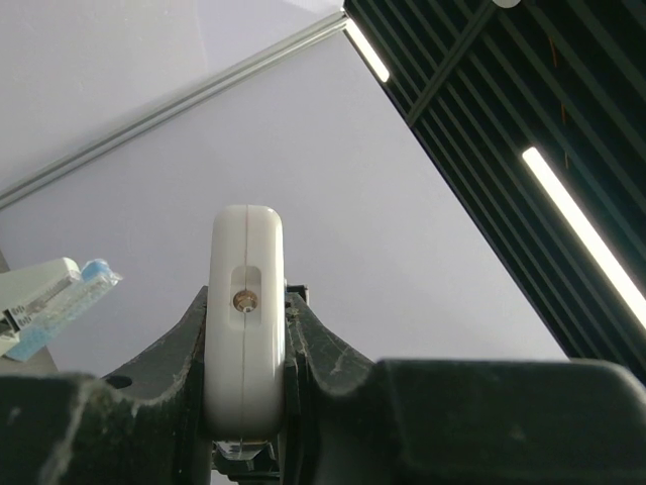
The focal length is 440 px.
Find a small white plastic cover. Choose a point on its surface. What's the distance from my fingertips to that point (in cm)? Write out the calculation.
Where the fingertips would meet: pixel (253, 297), depth ≈ 14.9 cm
Small white plastic cover: pixel (242, 383), depth ≈ 9.0 cm
Ahead = object depth - fingertip depth = 9.0 - 14.9 = -5.9 cm
Right of the fingertips ≈ -0.1 cm
Down from the fingertips ≈ 1.0 cm
Total distance = √(ahead² + right² + down²) = √((-5.9)² + (-0.1)² + 1.0²) = 6.0 cm
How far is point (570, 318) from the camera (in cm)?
263.5
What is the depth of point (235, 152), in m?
1.001
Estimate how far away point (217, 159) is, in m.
0.998
